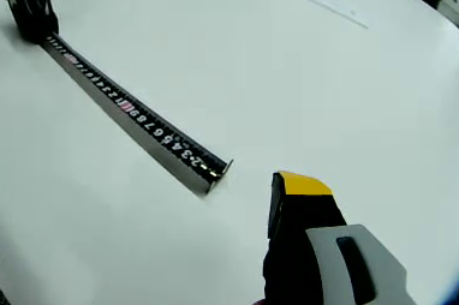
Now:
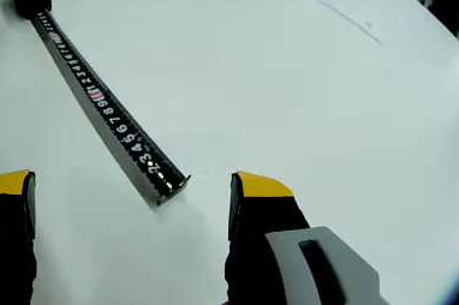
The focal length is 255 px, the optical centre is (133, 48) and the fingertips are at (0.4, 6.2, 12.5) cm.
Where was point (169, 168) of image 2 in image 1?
[210, 158]
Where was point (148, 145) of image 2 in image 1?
[186, 143]
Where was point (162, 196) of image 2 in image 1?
[211, 184]
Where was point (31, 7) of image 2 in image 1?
[39, 32]
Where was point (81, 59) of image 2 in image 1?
[102, 75]
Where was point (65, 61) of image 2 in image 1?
[87, 79]
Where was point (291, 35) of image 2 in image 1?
[286, 31]
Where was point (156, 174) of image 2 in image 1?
[200, 166]
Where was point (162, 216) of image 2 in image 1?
[210, 204]
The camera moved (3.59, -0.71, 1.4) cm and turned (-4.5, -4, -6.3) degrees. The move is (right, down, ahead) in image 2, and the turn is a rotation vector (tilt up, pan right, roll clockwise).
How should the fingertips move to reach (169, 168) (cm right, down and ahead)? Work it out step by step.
In image 1: (210, 158)
Lens distortion: too large to triangulate
Estimated depth ≈ 16.1 cm
Right of the camera ≈ 2.5 cm
Down from the camera ≈ 8.3 cm
Offset = (right, down, depth) - fingertips = (2.5, 8.3, 16.1) - (0.4, 6.2, 12.5) = (2.1, 2.1, 3.6) cm
Between the fingers? no
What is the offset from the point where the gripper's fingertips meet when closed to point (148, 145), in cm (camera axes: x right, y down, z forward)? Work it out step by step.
In image 1: (186, 143)
Lens distortion: small
Without the rotation = (186, 143) rotated by (4.5, 4, 6.3) degrees = (194, 128)
Parallax in x = 194 - 148 = 46 px
Pixels from centre = 194 - 133 = 61 px
Depth = (focal length × move right - pixels from centre × move ahead) / parallax = (255 × 3.59 - 61 × 1.4) / 46 = (915.45 - 85.4) / 46 = 830.05 / 46 = 18.0 cm
Right of the camera ≈ 1.1 cm
Down from the camera ≈ 7.3 cm
Offset = (right, down, depth) - fingertips = (1.1, 7.3, 18.0) - (0.4, 6.2, 12.5) = (0.7, 1.1, 5.5) cm
Between the fingers? no
